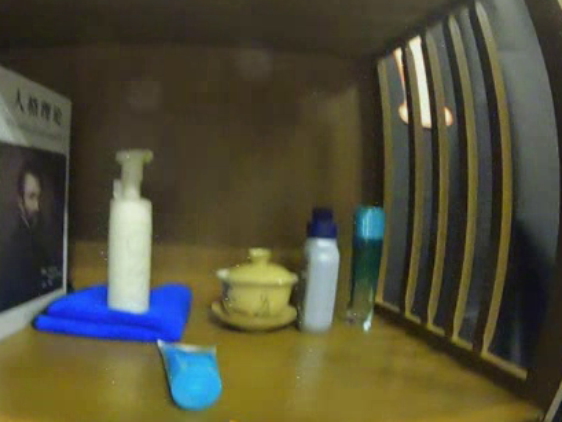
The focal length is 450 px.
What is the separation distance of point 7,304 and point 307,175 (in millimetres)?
384

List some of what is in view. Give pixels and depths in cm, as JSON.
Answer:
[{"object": "lidded cup", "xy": [256, 289], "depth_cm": 41.4}, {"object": "pump bottle", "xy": [129, 234], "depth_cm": 40.7}, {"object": "blue cloth", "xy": [107, 322], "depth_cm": 36.2}, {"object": "blue tube", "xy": [190, 374], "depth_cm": 24.6}]

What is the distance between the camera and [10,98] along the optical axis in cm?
31.2

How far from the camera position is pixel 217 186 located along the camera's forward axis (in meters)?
0.537

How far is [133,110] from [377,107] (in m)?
0.311

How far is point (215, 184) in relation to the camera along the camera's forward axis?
1.759 ft

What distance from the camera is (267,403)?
0.264 m

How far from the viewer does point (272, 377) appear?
310mm

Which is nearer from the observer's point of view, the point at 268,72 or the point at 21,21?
the point at 21,21

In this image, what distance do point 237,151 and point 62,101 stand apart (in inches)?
8.52

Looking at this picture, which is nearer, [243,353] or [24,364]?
[24,364]

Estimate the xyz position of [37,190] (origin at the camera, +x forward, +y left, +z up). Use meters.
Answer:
(0.369, 0.220, 0.025)

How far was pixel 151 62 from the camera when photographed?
519mm

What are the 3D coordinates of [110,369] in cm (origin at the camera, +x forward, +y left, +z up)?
(28.8, 11.6, -13.2)

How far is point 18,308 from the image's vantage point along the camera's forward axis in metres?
0.336

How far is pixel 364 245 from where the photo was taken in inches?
18.77

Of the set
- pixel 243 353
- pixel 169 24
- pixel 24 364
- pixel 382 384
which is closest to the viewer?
pixel 24 364

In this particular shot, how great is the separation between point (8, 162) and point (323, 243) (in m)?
0.298
